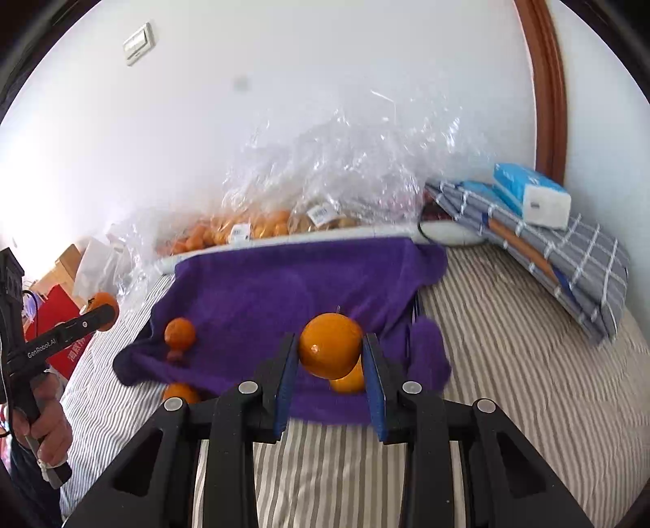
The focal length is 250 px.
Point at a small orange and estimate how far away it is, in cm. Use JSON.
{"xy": [330, 345], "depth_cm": 10.7}
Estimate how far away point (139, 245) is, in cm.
34.2
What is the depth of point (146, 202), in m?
0.494
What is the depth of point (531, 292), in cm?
22.2
